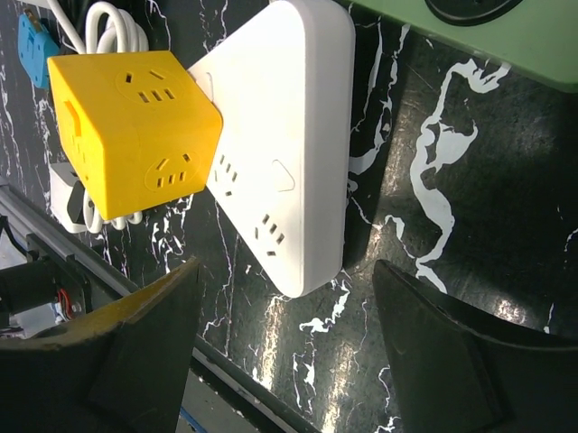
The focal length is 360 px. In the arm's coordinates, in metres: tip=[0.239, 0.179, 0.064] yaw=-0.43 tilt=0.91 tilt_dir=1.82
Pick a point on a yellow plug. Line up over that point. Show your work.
Yellow plug: pixel (139, 126)
Going straight down, the gripper lands at: (323, 251)
Offset right in the image ≈ -0.058 m
Offset up in the image ≈ 0.059 m
Image right, in the arm's axes = (cos(yaw), sin(yaw)) = (cos(-0.43), sin(-0.43)) = (0.909, -0.417)
Image up, in the arm's axes = (-sin(yaw), cos(yaw)) = (0.417, 0.909)
Move = offset right · image right + offset up · image up = -0.058 · (0.909, -0.417) + 0.059 · (0.417, 0.909) = (-0.028, 0.078) m
New position = tip + move = (0.239, 0.179) + (-0.028, 0.078) = (0.211, 0.257) m
Distance to move = √((-0.028)² + 0.078²) = 0.083 m
Lined up already (within 0.02 m)? 0.083 ≥ 0.02, so no
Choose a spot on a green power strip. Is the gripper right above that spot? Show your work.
Green power strip: pixel (535, 38)
Going straight down, the gripper lands at: (323, 251)
Offset right in the image ≈ 0.076 m
Offset up in the image ≈ 0.081 m
Image right, in the arm's axes = (cos(yaw), sin(yaw)) = (cos(-0.43), sin(-0.43)) = (0.909, -0.417)
Image up, in the arm's axes = (-sin(yaw), cos(yaw)) = (0.417, 0.909)
Move = offset right · image right + offset up · image up = 0.076 · (0.909, -0.417) + 0.081 · (0.417, 0.909) = (0.103, 0.042) m
New position = tip + move = (0.239, 0.179) + (0.103, 0.042) = (0.342, 0.221) m
Distance to move = √(0.103² + 0.042²) = 0.111 m
Lined up (within 0.02 m)? 0.111 ≥ 0.02, so no
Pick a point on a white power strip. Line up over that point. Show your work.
White power strip: pixel (277, 80)
Going straight down, the gripper lands at: (323, 251)
Offset right in the image ≈ -0.007 m
Offset up in the image ≈ 0.076 m
Image right, in the arm's axes = (cos(yaw), sin(yaw)) = (cos(-0.43), sin(-0.43)) = (0.909, -0.417)
Image up, in the arm's axes = (-sin(yaw), cos(yaw)) = (0.417, 0.909)
Move = offset right · image right + offset up · image up = -0.007 · (0.909, -0.417) + 0.076 · (0.417, 0.909) = (0.025, 0.072) m
New position = tip + move = (0.239, 0.179) + (0.025, 0.072) = (0.264, 0.251) m
Distance to move = √(0.025² + 0.072²) = 0.076 m
Lined up already (within 0.02 m)? 0.076 ≥ 0.02, so no
